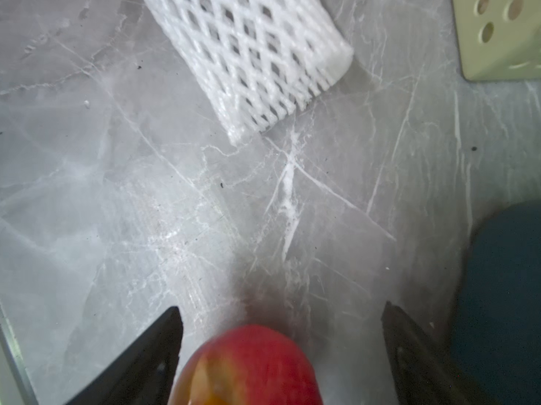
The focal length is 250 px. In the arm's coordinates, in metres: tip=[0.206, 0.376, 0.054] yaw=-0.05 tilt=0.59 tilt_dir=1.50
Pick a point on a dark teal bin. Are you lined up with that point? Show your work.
Dark teal bin: at (530, 288)
Spot straight below the gripper: (284, 287)
Gap right in the image ≈ 0.087 m
Gap up in the image ≈ 0.014 m
Image right, in the arm's axes = (cos(yaw), sin(yaw)) = (cos(-0.05), sin(-0.05)) = (0.999, -0.050)
Image up, in the arm's axes = (-sin(yaw), cos(yaw)) = (0.050, 0.999)
Move = gap right × image right + gap up × image up = 0.087 × (0.999, -0.050) + 0.014 × (0.050, 0.999) = (0.088, 0.010) m
Goal = tip + move = (0.206, 0.376) + (0.088, 0.010) = (0.294, 0.386) m
Distance to move = √(0.088² + 0.010²) = 0.089 m
Lined up (within 0.02 m)? 0.089 ≥ 0.02, so no
